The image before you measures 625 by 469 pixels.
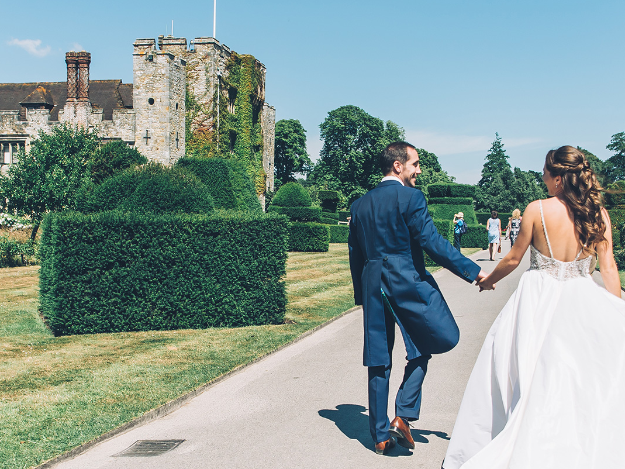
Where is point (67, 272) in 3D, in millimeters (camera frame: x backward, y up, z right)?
(-11147, -613, -3968)

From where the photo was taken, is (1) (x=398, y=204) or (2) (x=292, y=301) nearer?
(1) (x=398, y=204)

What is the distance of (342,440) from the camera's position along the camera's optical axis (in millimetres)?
5627

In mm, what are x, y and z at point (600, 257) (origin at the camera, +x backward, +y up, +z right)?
(-4368, -147, 1784)

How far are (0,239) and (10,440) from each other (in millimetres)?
22249

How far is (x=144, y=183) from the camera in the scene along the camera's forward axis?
12.3m

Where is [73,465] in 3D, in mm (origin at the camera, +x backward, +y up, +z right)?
(-5173, -1761, -1818)

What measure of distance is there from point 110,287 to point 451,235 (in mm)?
30843

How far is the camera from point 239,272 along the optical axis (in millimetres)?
11970

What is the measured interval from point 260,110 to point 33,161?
1215cm

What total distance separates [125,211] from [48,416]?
5.61m

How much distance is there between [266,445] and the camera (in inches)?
217

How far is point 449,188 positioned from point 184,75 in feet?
65.5

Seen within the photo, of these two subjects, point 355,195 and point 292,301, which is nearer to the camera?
point 292,301

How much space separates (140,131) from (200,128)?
8.97 meters

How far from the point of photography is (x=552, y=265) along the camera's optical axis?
4.47 metres

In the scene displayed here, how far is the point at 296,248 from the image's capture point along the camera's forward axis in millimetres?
34499

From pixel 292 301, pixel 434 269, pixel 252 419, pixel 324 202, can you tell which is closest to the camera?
pixel 252 419

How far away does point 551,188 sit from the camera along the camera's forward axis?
15.1 ft

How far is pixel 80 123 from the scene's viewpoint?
43.7 metres

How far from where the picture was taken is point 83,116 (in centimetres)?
4755

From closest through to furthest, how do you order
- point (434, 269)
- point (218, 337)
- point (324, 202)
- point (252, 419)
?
point (252, 419) < point (218, 337) < point (434, 269) < point (324, 202)

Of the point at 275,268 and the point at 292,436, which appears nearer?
the point at 292,436
